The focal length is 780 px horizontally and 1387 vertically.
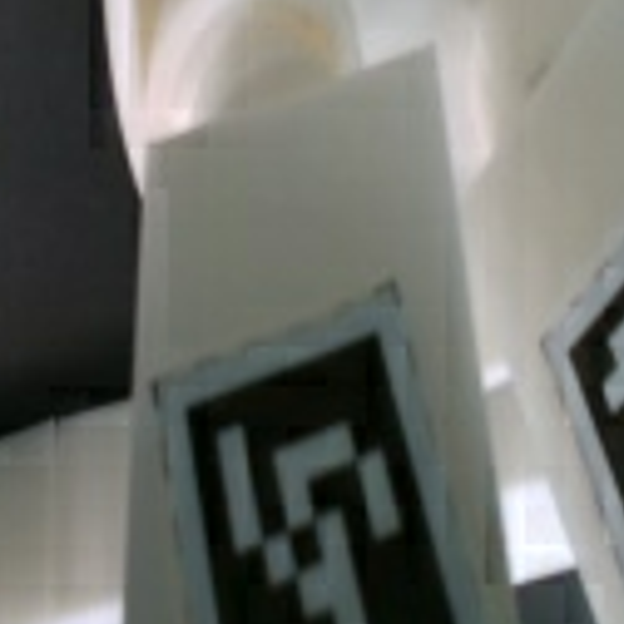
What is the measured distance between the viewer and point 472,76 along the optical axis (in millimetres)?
130

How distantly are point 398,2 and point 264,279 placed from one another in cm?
6.0

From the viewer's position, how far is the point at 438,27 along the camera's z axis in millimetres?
128

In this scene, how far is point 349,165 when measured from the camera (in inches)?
3.11

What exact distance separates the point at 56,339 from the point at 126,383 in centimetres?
1.7

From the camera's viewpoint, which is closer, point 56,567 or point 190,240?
point 190,240

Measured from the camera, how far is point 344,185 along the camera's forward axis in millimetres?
78

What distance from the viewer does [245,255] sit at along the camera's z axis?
0.076 meters

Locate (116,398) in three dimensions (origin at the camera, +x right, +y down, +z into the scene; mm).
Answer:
(-44, 11, 172)

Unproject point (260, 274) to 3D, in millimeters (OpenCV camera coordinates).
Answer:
(-5, -2, 75)

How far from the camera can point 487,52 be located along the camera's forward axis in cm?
12.6

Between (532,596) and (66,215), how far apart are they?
15.3 cm

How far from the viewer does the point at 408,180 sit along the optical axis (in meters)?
0.079

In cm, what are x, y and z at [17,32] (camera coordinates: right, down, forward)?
(-5.1, -2.7, 13.3)

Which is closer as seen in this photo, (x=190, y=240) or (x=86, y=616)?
(x=190, y=240)

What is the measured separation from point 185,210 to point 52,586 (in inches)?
3.62

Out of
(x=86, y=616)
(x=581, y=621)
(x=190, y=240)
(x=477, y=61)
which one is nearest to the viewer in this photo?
(x=190, y=240)

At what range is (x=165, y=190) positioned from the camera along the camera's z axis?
7.8cm

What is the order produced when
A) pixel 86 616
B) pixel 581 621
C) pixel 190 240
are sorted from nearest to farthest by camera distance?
pixel 190 240 < pixel 86 616 < pixel 581 621

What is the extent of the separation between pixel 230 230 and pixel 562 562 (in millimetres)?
119

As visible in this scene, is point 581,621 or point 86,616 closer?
point 86,616

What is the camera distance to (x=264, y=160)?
0.260 feet

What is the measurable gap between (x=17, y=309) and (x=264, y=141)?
95 mm
